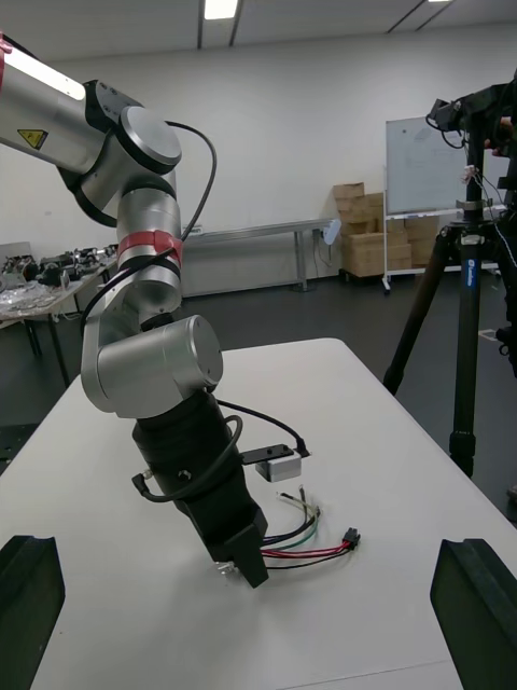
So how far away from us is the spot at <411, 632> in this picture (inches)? About 14.9 in.
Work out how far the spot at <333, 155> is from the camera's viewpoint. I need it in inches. About 190.1 in.
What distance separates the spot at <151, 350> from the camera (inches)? About 14.1 in.
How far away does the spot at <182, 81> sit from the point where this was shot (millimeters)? About 4551 mm.
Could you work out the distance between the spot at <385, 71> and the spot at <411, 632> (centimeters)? About 555.0 cm.
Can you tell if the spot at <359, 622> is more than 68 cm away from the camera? No.
